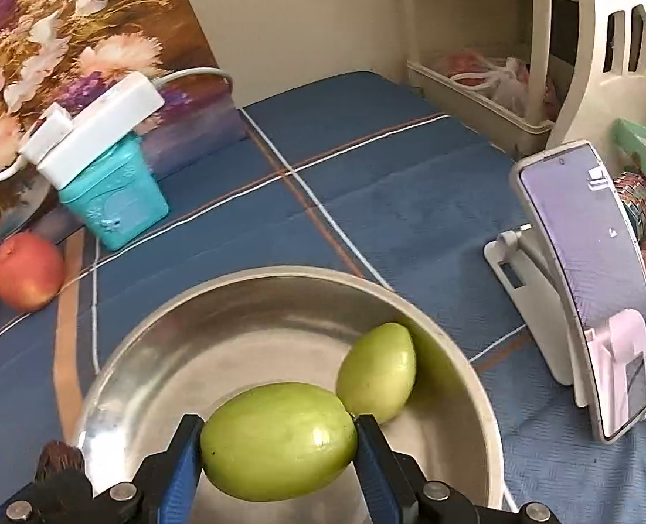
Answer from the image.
Quick one: depth of the phone stand at (523, 280)? No need to be exact. Reply in plain English.
Answer:
About 22 cm.
How far does point (216, 469) lie from the point of view of this shot? No need to be exact. Reply in plain English.
Answer:
I'd estimate 9 cm.
What's the as-the-crow-flies distance from the phone stand at (523, 280) to point (199, 120)? No need to be exact. Reply in plain English.
Answer:
I'd say 32 cm.
